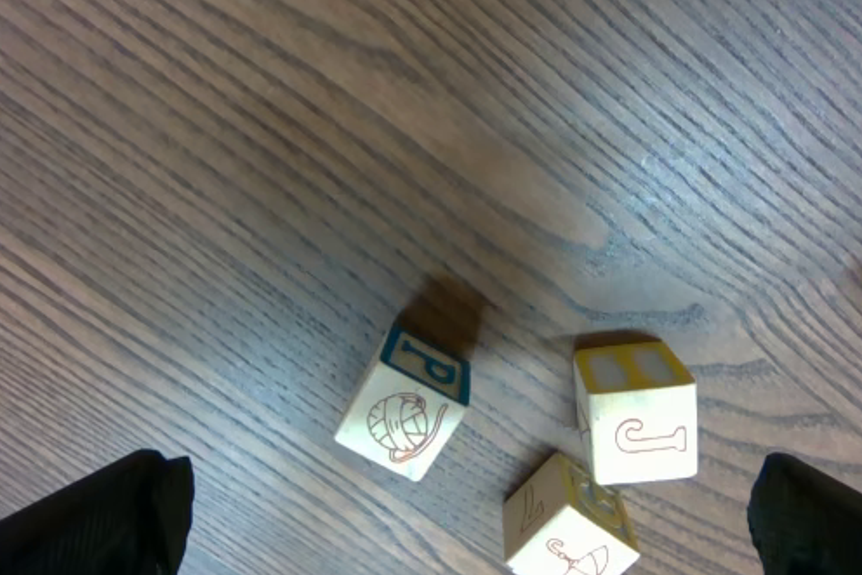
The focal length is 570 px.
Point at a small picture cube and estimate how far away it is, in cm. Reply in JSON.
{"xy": [633, 381], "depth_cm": 16.1}
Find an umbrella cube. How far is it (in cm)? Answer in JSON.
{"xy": [572, 553], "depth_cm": 17.4}
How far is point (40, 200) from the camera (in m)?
0.181
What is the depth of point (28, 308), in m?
0.193
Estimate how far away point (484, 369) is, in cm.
19.0
